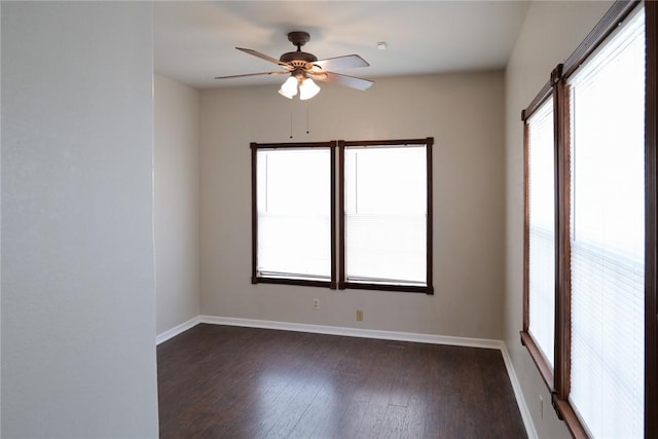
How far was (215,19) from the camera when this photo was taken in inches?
122

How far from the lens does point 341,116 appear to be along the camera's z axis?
187 inches

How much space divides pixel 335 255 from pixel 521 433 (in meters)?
2.55

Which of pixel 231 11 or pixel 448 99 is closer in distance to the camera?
pixel 231 11

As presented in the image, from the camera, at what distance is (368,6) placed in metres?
2.92

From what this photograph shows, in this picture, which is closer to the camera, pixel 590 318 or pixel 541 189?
pixel 590 318

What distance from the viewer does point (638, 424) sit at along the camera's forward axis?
3.97ft

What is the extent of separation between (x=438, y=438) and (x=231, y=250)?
127 inches

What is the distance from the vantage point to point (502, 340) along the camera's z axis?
14.4 feet

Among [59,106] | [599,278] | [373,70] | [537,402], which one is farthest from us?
[373,70]

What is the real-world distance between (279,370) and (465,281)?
2.08 m

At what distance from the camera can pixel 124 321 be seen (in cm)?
106

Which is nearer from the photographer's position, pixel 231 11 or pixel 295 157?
pixel 231 11

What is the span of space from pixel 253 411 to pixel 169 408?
61 centimetres

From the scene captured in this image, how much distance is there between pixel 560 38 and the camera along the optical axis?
204cm

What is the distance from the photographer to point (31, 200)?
2.65 feet

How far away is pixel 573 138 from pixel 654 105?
94cm

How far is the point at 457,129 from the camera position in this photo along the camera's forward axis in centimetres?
447

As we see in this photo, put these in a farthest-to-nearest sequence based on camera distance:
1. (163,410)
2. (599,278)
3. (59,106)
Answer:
1. (163,410)
2. (599,278)
3. (59,106)

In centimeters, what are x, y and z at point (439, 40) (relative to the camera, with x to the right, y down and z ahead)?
(89, -145, 354)

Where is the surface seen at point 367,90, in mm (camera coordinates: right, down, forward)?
(413, -1375, 4684)

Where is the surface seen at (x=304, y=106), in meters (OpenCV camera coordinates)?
(-0.27, -1.26, 4.89)

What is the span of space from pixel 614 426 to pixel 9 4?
190 cm
